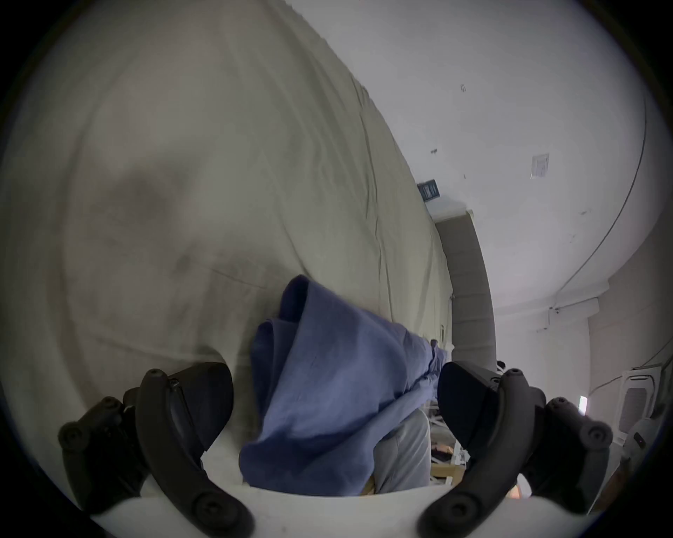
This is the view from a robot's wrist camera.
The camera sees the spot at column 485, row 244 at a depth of 173.0 cm.
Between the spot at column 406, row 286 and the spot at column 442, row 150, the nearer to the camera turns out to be the spot at column 406, row 286.
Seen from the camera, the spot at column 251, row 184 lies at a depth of 11.4 cm.
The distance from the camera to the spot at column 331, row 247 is 17.8 cm.
